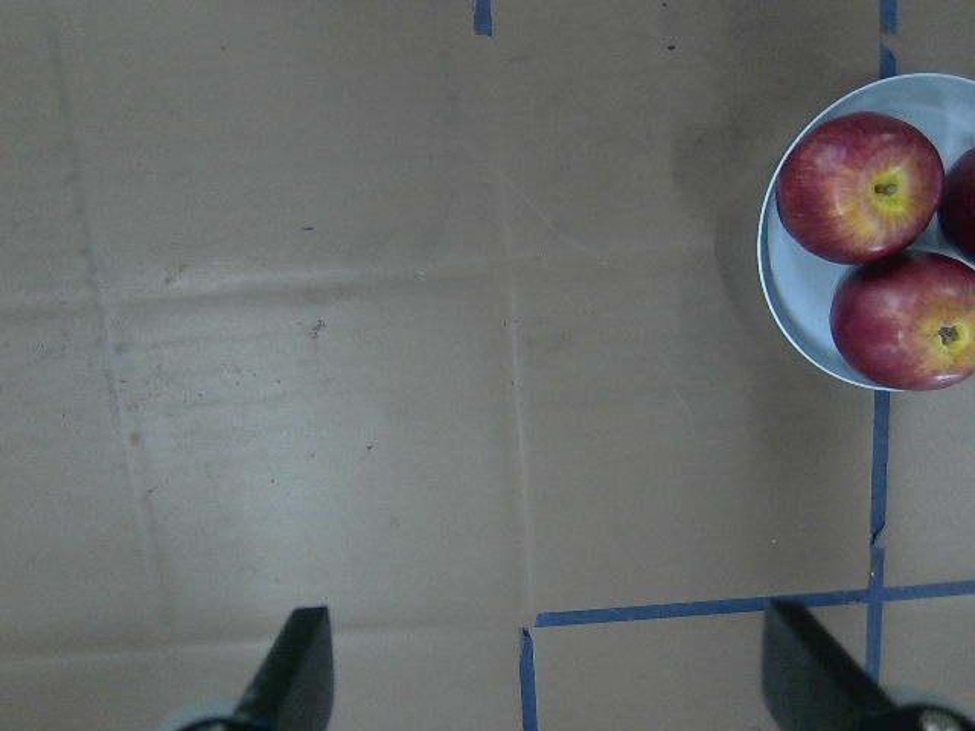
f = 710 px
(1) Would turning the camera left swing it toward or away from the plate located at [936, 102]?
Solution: Away from.
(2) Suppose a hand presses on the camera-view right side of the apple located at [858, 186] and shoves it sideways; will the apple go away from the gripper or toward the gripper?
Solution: Toward the gripper.
